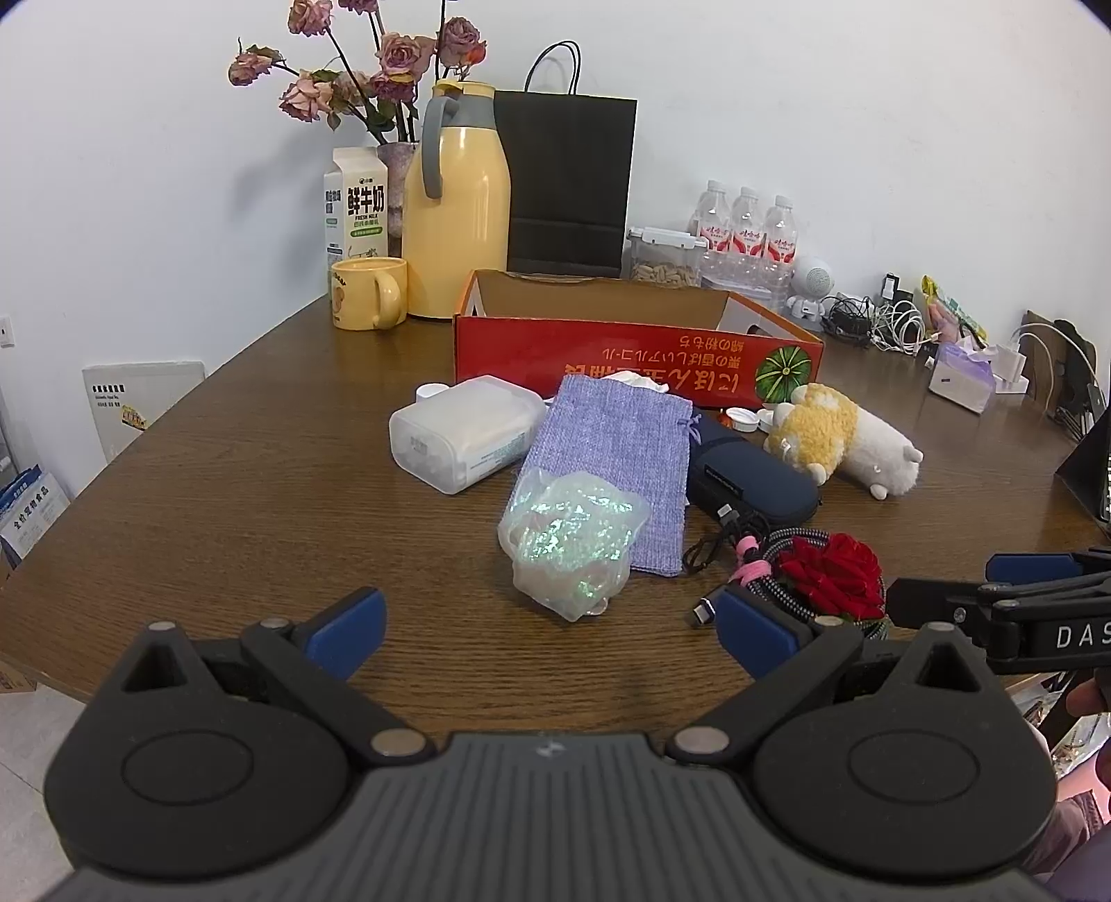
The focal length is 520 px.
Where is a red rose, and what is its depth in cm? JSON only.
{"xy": [839, 577], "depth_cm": 22.7}
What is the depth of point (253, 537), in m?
0.255
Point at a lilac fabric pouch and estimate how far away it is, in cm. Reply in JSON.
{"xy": [623, 434], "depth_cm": 32.8}
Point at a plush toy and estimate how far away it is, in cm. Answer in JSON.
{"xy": [823, 430], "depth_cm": 32.3}
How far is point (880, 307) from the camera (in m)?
0.822
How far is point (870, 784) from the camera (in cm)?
4.5
